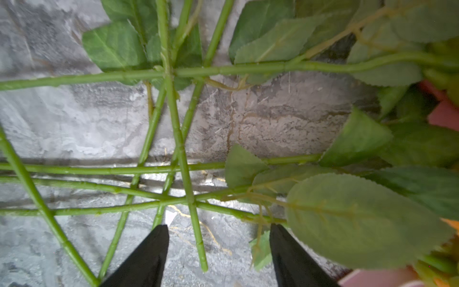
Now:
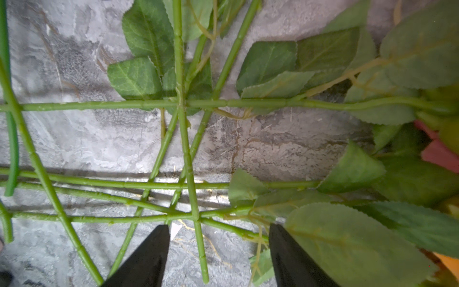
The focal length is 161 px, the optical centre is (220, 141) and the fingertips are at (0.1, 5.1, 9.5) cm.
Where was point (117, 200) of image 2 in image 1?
[105, 189]
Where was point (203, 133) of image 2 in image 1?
[195, 110]
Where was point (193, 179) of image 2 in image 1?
[186, 159]
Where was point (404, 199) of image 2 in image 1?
[414, 163]
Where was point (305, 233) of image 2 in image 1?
[309, 207]
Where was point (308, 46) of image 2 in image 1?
[306, 5]
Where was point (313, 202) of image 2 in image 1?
[317, 174]
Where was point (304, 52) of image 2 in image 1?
[302, 10]
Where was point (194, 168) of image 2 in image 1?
[186, 149]
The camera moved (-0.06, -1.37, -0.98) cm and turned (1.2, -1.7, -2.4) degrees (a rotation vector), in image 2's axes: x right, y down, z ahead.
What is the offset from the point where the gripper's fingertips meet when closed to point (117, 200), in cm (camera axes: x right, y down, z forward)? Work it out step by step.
In image 1: (105, 189)
Lens distortion: small
With the camera's turn undone = (105, 189) rotated by (-1.2, 1.7, 2.4) degrees = (109, 187)
Shift in y = 187 - 200 = -13 px
Pixels from centre = 187 - 141 = 46 px
Depth = (focal length · move down - pixels from centre · move ahead) / shift = (161 · (-1.37) - 46 · (-0.98)) / (-13) = (-220.57 - (-45.08)) / (-13) = -175.49 / (-13) = 13.5 cm
Right of the camera ≈ -8.6 cm
Down from the camera ≈ 4.7 cm
From the fingertips = (right, down, depth) - fingertips = (-8.6, 4.7, 13.5) - (0.1, 5.1, 9.5) = (-8.7, -0.4, 4.0) cm
Would the fingertips close on that exact spot? no
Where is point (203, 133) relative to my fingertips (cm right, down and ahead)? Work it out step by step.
In image 1: (195, 110)
Lens distortion: small
With the camera's turn undone = (195, 110) rotated by (-1.2, 1.7, 2.4) degrees = (201, 113)
Shift in y = 113 - 133 = -20 px
Pixels from centre = 113 - 141 = -28 px
Depth = (focal length · move down - pixels from centre · move ahead) / shift = (161 · (-1.37) - (-28) · (-0.98)) / (-20) = (-220.57 - 27.44) / (-20) = -248.01 / (-20) = 12.4 cm
Right of the camera = (x - centre x) · depth / focal length = (203 - 220) · 12.4 / 161 = -1.3 cm
Down from the camera = (y - centre y) · depth / focal length = (133 - 141) · 12.4 / 161 = -0.6 cm
From the fingertips = (right, down, depth) - fingertips = (-1.3, -0.6, 12.4) - (0.1, 5.1, 9.5) = (-1.4, -5.7, 2.9) cm
Would the fingertips close on that exact spot? no
